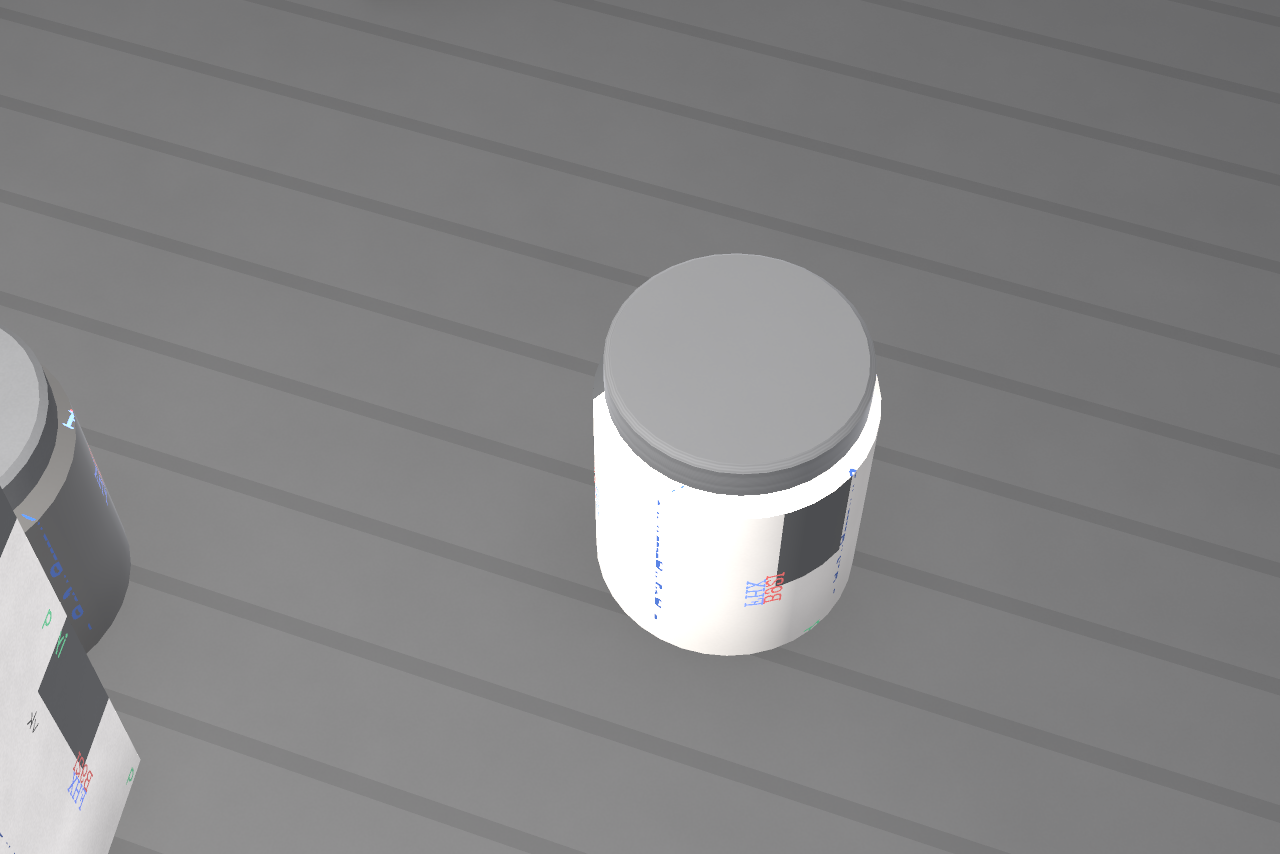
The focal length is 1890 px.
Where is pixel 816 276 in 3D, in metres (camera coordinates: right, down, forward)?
(0.051, -0.043, 0.546)

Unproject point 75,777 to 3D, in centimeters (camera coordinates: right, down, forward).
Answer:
(-15.6, 9.7, 52.3)

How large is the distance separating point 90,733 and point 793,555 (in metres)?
0.205

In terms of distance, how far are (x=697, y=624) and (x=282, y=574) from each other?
139 millimetres

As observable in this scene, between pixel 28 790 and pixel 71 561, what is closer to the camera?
pixel 28 790

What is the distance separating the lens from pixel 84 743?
20.72 inches

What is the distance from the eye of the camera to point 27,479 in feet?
1.721

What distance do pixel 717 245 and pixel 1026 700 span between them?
8.05 inches

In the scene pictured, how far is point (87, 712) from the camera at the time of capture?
525 millimetres

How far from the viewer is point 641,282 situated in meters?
0.681

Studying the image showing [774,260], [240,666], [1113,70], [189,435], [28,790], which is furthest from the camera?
[1113,70]

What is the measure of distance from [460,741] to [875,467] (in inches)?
6.61

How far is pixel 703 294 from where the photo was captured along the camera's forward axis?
1.778 feet

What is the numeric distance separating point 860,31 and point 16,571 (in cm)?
42.3

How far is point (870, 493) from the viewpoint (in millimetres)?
631

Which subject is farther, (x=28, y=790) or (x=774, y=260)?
(x=774, y=260)

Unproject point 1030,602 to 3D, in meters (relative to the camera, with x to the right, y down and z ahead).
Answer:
(0.126, 0.056, 0.608)

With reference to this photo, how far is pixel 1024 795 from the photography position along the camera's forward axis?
0.571 m

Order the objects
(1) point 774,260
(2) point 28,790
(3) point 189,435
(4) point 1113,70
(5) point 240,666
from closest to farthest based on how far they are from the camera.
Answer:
(2) point 28,790 < (1) point 774,260 < (5) point 240,666 < (3) point 189,435 < (4) point 1113,70

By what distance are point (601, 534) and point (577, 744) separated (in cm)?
6.5

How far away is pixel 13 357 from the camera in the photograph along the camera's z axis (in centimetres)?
53.8

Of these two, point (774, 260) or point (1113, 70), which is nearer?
point (774, 260)

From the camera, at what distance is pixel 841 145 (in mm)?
719
